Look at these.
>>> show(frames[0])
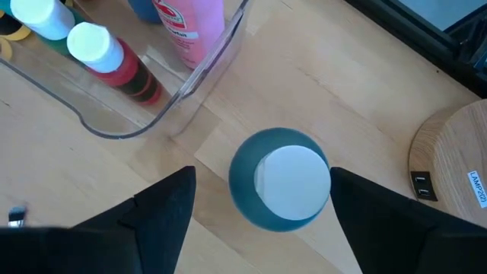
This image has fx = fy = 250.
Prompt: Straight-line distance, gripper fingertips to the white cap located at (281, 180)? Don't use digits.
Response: Two centimetres

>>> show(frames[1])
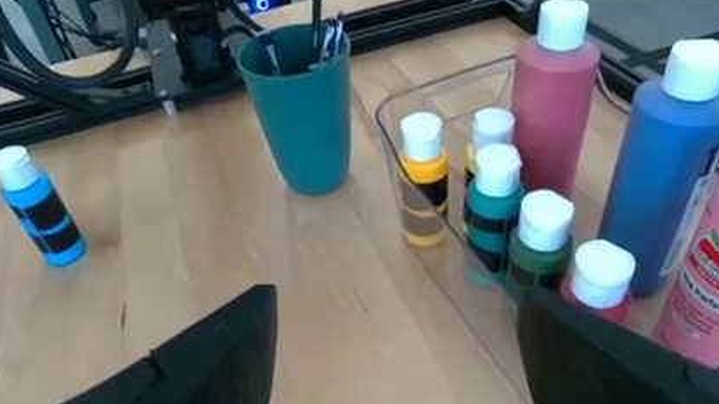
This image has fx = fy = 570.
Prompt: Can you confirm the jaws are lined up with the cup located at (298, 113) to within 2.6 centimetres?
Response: No

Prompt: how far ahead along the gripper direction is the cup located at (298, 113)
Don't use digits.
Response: Thirty-two centimetres

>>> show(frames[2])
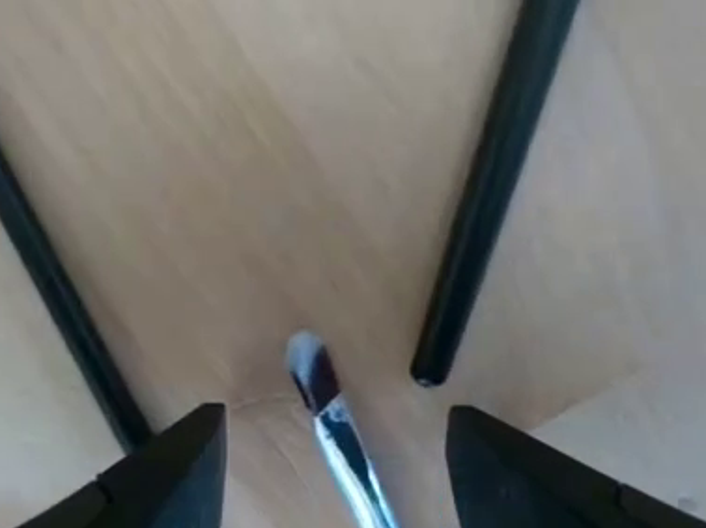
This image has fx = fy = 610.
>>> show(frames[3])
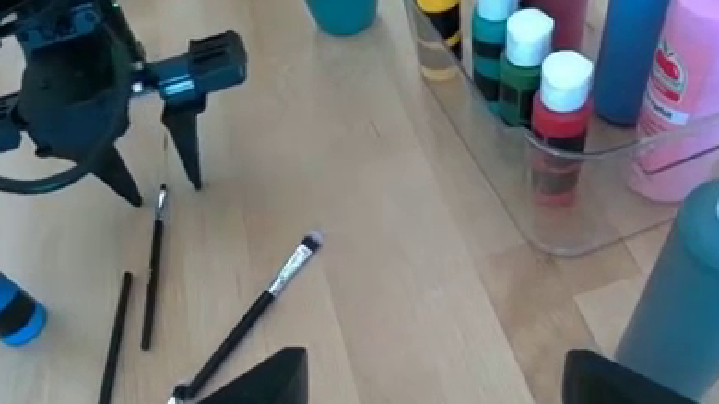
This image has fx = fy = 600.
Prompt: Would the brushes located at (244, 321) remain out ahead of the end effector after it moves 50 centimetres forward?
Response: No

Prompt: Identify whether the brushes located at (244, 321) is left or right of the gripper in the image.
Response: Left

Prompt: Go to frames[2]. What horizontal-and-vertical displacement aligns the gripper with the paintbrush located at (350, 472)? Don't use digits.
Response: Zero centimetres to the right / one centimetre down

